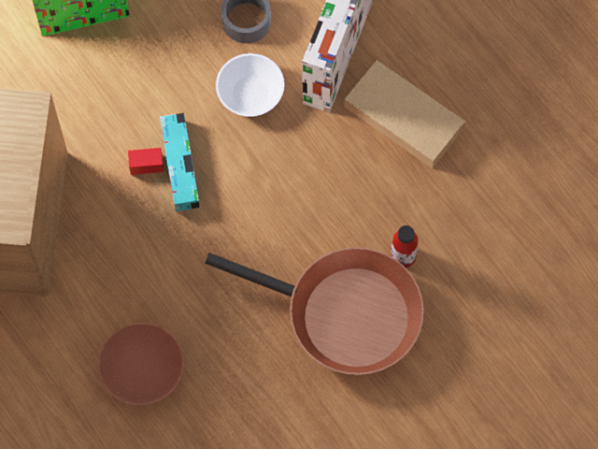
Measured from the camera, the bowl @ (249, 84) is 4.13 m away.
The estimated depth of pixel (193, 150) from the camera is 4.09 m.
In this image, the depth of the box @ (146, 161) is roughly 4.04 m.
From the lens, pixel (417, 343) is about 3.96 m away.
As far as I can tell, the pan @ (348, 308) is 3.98 m from the camera.
From the bowl @ (249, 84) to the pan @ (348, 308) it is 0.48 m.
